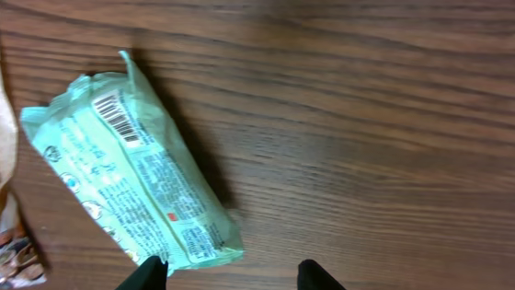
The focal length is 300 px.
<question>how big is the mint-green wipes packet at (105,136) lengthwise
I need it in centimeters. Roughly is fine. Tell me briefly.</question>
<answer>Physically, the mint-green wipes packet at (105,136) is about 11cm in length.</answer>
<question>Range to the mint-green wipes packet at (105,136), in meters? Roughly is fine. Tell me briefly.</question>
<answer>Relative to the camera, the mint-green wipes packet at (105,136) sits at a depth of 0.14m.</answer>
